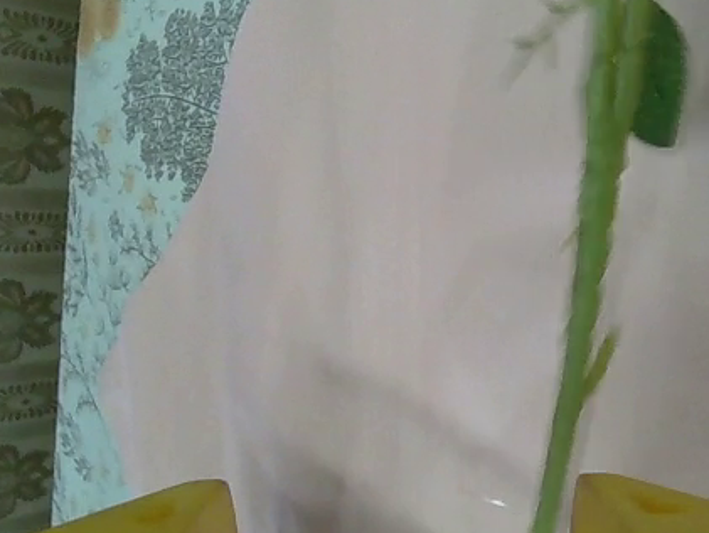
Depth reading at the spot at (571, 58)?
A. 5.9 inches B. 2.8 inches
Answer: A
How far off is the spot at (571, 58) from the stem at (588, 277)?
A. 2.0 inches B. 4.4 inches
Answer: A
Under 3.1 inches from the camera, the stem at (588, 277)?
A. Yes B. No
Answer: B
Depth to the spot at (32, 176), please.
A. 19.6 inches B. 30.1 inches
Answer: A
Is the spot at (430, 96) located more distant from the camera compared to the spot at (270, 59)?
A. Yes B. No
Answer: B
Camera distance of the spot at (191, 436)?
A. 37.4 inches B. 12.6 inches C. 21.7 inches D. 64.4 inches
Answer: B
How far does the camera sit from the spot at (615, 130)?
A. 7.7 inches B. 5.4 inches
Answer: B
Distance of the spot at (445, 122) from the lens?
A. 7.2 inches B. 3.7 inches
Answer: A
